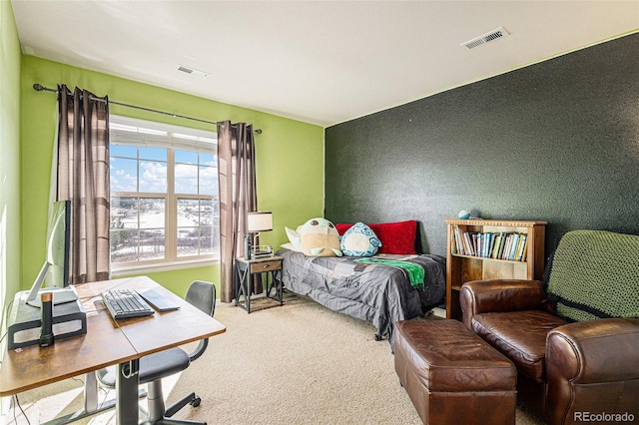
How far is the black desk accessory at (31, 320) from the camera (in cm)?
114.0
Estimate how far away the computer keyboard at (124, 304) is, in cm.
144.0
